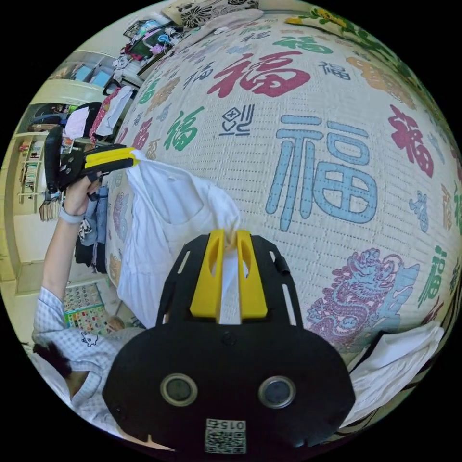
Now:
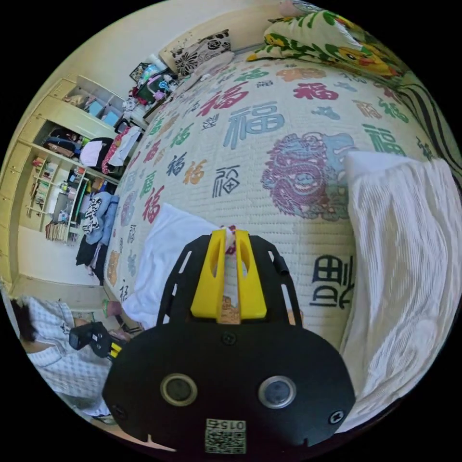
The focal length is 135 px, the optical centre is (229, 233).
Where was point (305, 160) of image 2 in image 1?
[363, 298]
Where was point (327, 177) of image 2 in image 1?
[366, 322]
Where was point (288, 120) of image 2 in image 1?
[381, 203]
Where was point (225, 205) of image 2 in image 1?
hidden
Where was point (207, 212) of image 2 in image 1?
[232, 309]
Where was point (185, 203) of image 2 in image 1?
hidden
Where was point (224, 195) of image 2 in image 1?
hidden
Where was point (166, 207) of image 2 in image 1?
hidden
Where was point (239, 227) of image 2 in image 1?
hidden
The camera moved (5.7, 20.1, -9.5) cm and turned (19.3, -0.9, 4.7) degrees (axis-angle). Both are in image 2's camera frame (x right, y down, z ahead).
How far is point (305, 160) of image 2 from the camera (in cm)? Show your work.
In image 1: (363, 298)
Lens distortion: too large to triangulate
Depth: about 16.4 cm
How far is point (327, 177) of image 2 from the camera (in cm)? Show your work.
In image 1: (366, 322)
Lens distortion: too large to triangulate
Depth: about 14.6 cm
